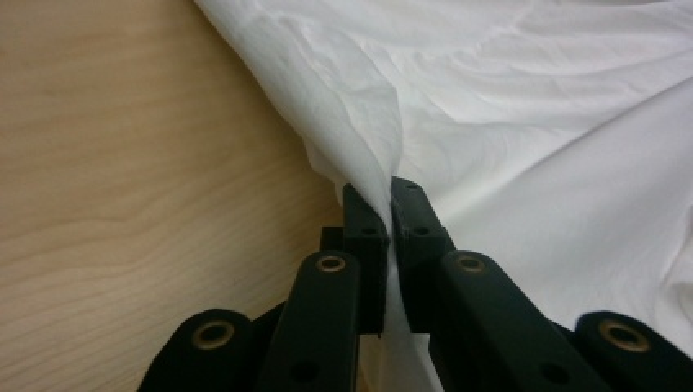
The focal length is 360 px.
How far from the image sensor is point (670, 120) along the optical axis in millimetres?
262

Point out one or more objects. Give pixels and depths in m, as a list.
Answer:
- cloth (491, 123): 0.231 m

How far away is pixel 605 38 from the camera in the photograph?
30.0 cm

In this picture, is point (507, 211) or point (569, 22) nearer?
point (507, 211)

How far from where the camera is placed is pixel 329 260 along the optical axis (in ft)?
0.245

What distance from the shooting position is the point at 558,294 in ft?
0.582

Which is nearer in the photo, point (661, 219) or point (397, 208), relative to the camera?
point (397, 208)

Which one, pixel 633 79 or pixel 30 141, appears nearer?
pixel 30 141

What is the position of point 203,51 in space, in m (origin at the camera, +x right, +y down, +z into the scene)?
(-0.107, -0.110, 0.267)

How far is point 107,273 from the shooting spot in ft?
0.564

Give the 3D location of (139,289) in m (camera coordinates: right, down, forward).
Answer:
(-0.100, 0.046, 0.171)

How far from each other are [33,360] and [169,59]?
0.658ft

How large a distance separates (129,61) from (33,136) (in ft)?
0.267

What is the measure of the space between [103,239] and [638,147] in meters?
0.338

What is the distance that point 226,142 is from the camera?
0.224 m

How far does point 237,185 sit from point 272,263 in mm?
54

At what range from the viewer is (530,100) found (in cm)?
25.2

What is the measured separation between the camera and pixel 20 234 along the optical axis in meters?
0.175
